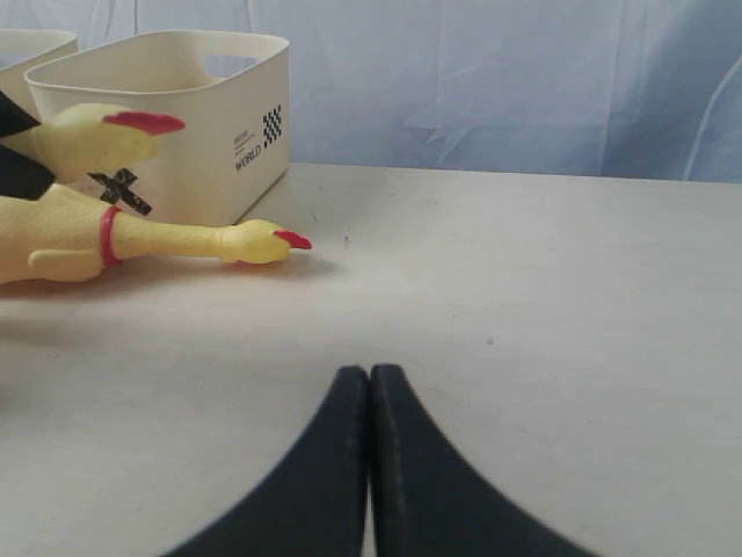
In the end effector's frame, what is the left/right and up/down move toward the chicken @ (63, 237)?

23.4 centimetres left; 7.3 centimetres down

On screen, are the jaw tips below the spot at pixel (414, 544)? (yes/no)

no

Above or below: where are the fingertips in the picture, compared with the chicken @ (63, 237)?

below

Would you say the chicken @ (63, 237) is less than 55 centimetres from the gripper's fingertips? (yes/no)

yes

